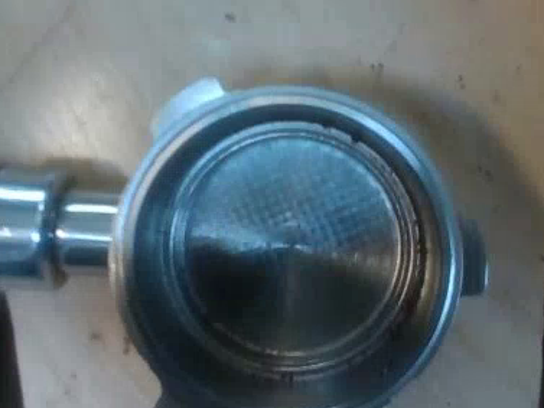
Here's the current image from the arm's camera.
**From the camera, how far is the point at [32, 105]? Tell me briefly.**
It's 19.3 centimeters away.

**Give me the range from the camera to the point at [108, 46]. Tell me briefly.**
About 18.9 centimeters from the camera.

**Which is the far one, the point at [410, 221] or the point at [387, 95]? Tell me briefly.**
It's the point at [387, 95].

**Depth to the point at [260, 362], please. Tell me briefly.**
About 16.2 centimeters.

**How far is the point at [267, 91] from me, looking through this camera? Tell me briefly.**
14.8 centimeters from the camera.

